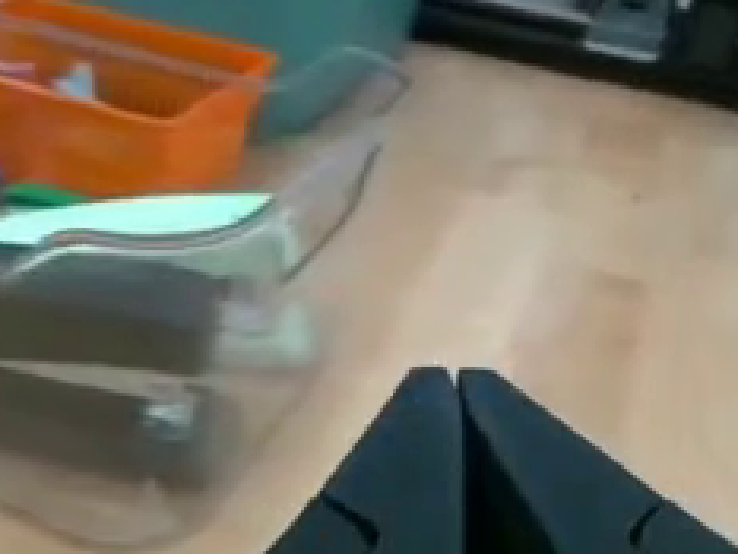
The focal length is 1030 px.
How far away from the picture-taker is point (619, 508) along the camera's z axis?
0.07 meters

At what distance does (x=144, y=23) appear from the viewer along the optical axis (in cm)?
52.2

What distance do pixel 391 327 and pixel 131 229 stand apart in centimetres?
11.1

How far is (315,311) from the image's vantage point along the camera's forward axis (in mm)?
403

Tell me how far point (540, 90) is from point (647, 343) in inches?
11.19

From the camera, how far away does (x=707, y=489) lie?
0.34 m

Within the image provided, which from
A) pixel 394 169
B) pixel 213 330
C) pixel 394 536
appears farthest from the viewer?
pixel 394 169

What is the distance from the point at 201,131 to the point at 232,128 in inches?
1.31

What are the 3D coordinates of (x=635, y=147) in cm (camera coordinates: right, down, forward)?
(15.4, -7.6, 59.3)

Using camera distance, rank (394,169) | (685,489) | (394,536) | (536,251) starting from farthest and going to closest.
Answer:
(394,169) → (536,251) → (685,489) → (394,536)

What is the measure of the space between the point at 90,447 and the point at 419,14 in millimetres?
503

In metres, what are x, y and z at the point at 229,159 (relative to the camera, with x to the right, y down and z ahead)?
(-0.067, -0.057, 0.491)

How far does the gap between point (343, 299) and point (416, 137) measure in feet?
0.57

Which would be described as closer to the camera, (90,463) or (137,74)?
(90,463)

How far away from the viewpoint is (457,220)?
485 millimetres

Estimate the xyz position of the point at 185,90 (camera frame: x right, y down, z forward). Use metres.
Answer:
(-0.088, -0.089, 0.483)

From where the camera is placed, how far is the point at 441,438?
8.8cm

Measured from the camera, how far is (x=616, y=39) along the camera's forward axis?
719 millimetres

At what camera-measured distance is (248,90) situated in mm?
483

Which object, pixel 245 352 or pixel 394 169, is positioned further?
pixel 394 169

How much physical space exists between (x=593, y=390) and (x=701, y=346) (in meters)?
0.06

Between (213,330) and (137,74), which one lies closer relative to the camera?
(213,330)

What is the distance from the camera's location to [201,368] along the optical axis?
300mm
